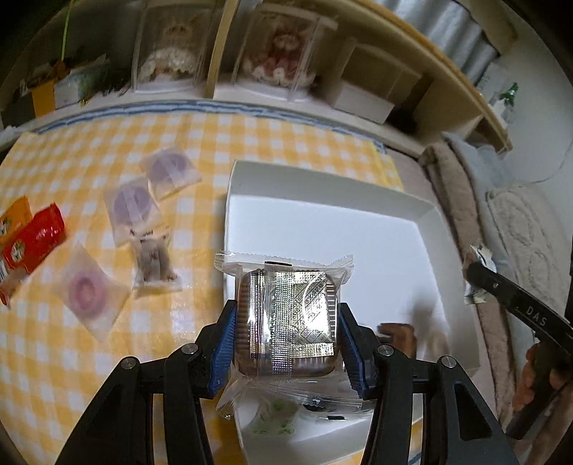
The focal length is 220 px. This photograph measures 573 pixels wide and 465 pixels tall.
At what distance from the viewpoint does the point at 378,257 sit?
291mm

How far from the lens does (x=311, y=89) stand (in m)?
0.472

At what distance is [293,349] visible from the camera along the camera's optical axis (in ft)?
0.315

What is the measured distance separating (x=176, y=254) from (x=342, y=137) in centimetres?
32.6

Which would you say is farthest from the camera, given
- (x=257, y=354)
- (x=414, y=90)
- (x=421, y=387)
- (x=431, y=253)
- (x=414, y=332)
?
(x=414, y=90)

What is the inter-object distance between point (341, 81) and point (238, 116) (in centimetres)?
26.8

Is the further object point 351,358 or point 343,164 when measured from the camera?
point 343,164

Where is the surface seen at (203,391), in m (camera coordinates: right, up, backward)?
(-0.027, -0.046, -0.061)

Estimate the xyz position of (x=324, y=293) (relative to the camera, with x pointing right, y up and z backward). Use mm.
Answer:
(17, -21, -105)

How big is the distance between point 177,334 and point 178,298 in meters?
0.033

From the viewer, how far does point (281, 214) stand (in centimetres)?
26.7

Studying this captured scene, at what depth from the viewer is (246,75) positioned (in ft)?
1.197

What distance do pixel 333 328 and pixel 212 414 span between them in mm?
150

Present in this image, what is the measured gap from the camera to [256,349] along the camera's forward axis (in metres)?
0.096

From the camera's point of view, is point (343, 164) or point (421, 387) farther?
point (343, 164)

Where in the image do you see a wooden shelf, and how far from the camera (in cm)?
[229, 68], 37.3 cm

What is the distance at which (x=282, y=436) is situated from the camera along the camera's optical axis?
0.161 m

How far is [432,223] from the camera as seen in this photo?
31.8 cm
